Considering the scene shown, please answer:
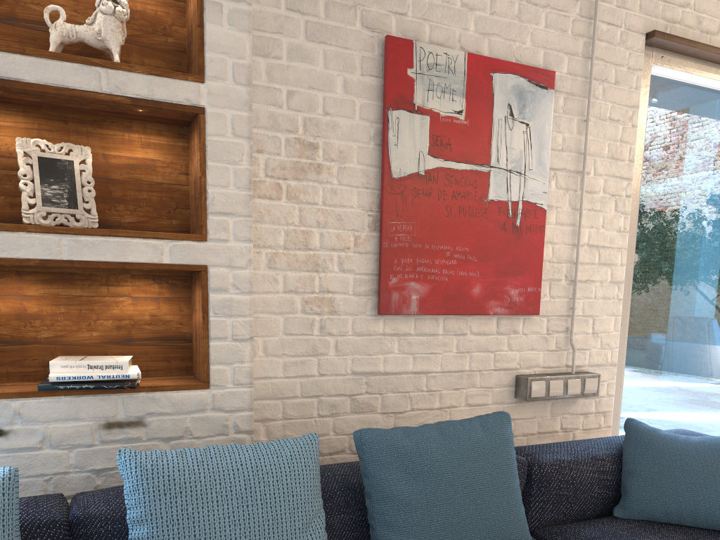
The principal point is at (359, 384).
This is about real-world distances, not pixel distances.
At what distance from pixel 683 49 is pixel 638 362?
1404mm

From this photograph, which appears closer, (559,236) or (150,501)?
(150,501)

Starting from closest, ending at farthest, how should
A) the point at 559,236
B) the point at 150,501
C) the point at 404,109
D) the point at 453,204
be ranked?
1. the point at 150,501
2. the point at 404,109
3. the point at 453,204
4. the point at 559,236

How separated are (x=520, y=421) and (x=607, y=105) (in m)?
1.38

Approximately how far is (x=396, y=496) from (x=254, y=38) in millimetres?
1491

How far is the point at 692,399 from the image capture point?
10.6 feet

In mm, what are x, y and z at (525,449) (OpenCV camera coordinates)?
(604, 239, 2238)

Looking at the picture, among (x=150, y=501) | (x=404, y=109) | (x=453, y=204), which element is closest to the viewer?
(x=150, y=501)

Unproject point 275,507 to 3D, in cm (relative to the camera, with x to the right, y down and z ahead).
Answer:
(-21, 31, 155)

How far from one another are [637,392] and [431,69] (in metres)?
1.83

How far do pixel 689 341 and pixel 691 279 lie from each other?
31 centimetres

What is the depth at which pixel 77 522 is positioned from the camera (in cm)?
152

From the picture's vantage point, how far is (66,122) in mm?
1758

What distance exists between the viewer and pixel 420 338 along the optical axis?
236 cm

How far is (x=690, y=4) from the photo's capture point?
2.69 metres

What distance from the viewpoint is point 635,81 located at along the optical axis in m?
2.62

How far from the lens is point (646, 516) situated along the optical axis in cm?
213

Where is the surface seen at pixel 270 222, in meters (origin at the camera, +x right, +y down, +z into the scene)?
(-0.30, -0.54, 2.05)

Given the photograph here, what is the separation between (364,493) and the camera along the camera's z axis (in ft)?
6.03

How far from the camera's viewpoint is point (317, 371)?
7.22 feet

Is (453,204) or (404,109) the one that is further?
(453,204)

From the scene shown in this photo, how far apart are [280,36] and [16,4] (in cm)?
75

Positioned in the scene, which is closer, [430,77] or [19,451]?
[19,451]
